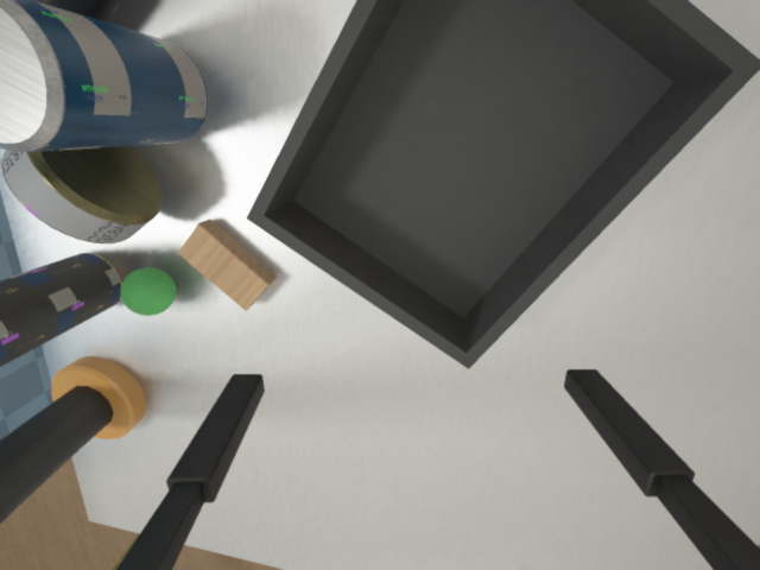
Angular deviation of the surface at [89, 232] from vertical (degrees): 40°
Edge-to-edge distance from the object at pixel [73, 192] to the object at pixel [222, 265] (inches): 1.0 inches
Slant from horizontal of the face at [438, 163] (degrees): 0°
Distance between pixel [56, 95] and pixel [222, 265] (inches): 6.0 inches
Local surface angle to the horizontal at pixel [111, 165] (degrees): 90°
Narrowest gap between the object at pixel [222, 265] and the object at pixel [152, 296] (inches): 1.0 inches
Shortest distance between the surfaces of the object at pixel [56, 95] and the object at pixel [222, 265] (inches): 2.3 inches
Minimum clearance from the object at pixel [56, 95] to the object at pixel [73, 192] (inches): 0.6 inches
